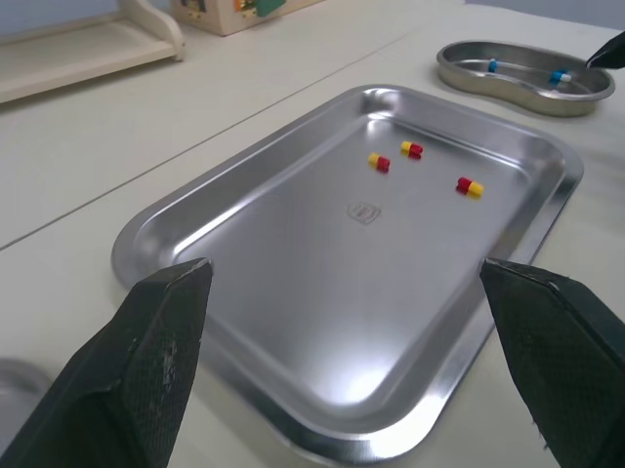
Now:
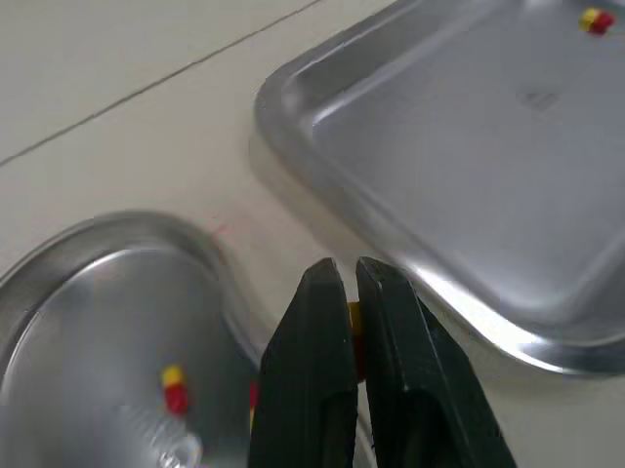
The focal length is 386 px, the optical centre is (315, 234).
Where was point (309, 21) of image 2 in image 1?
[182, 165]
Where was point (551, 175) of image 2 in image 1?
[374, 281]
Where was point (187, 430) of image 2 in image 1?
out of view
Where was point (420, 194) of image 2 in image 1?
[262, 311]
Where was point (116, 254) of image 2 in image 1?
out of view
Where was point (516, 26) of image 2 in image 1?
[352, 157]
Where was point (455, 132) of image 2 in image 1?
[297, 251]
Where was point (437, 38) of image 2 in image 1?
[287, 172]
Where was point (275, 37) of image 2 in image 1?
[151, 181]
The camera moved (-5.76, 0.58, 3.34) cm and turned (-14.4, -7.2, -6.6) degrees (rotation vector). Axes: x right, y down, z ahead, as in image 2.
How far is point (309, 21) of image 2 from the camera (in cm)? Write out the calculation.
Match in image 1: (182, 165)
Lens distortion: small
Without the rotation = (182, 165) rotated by (14.4, 7.2, 6.6) degrees = (240, 49)
Shift in x = 240 - 309 = -69 px
Pixels from centre = 240 - 315 = -75 px
Depth = (focal length * move right - pixels from centre * move ahead) / shift = (386 * (-5.76) - (-75) * 3.34) / (-69) = (-2223.36 - (-250.5)) / (-69) = -1972.86 / (-69) = 28.6 cm
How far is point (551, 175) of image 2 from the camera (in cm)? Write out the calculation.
Match in image 1: (374, 281)
Lens distortion: small
Without the rotation = (374, 281) rotated by (14.4, 7.2, 6.6) degrees = (425, 193)
Shift in x = 425 - 551 = -126 px
Pixels from centre = 425 - 315 = 110 px
Depth = (focal length * move right - pixels from centre * move ahead) / shift = (386 * (-5.76) - 110 * 3.34) / (-126) = (-2223.36 - 367.4) / (-126) = -2590.76 / (-126) = 20.6 cm
